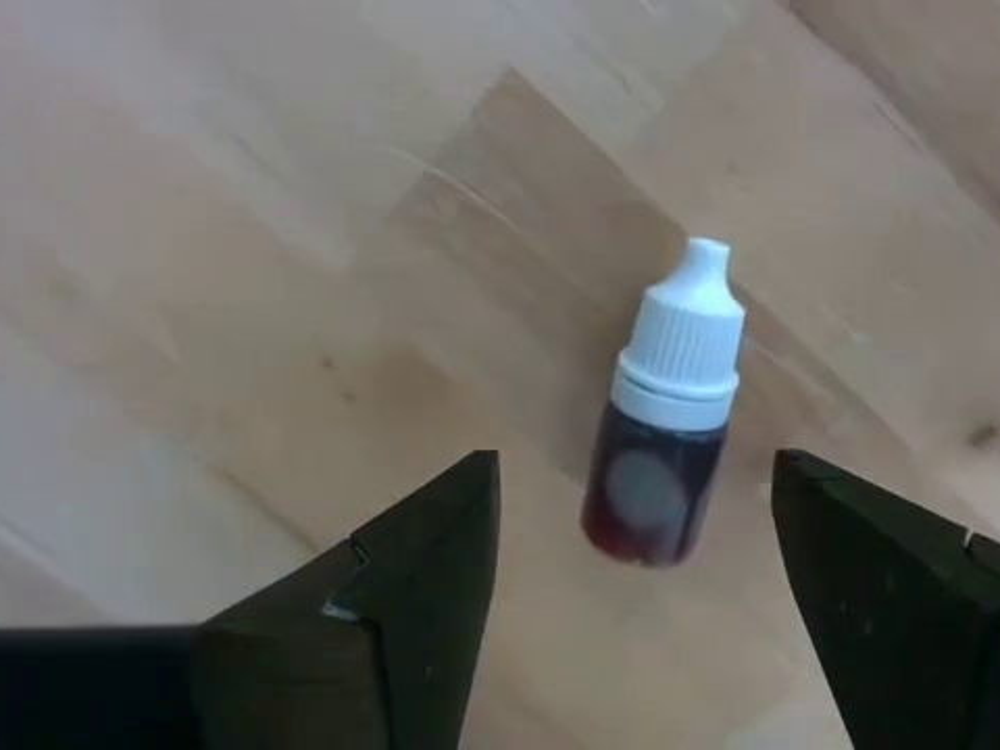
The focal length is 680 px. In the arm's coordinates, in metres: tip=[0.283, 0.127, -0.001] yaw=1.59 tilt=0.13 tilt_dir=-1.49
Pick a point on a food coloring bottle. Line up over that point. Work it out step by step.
Food coloring bottle: pixel (657, 446)
Spot straight below the gripper: (650, 485)
Gap right in the picture: about 0.000 m
Gap up in the picture: about 0.011 m
Picture right, in the arm's axes = (cos(yaw), sin(yaw)) = (cos(1.59), sin(1.59)) = (-0.019, 1.000)
Picture up, in the arm's axes = (-sin(yaw), cos(yaw)) = (-1.000, -0.019)
Move = gap right * picture right + gap up * picture up = 0.000 * (-0.019, 1.000) + 0.011 * (-1.000, -0.019) = (-0.011, 0.000) m
Target = tip + move = (0.283, 0.127) + (-0.011, 0.000) = (0.272, 0.127) m
Distance to move = sqrt((-0.011)^2 + 0.000^2) = 0.011 m
Lined up to begin with (within 0.02 m)? 0.011 < 0.02, so yes
